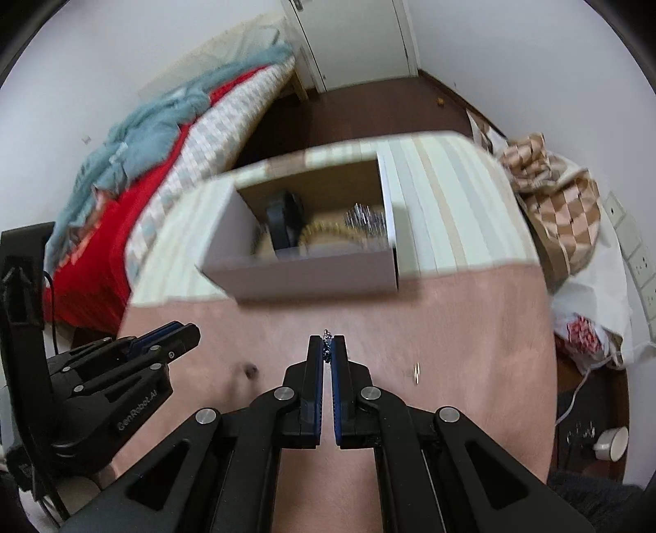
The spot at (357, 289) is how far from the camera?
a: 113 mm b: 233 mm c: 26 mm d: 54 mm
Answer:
b
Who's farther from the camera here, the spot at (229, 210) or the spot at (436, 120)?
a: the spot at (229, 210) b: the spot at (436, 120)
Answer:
b
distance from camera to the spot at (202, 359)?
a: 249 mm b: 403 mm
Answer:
a
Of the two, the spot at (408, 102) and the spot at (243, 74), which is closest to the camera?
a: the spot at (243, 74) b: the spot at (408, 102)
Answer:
a
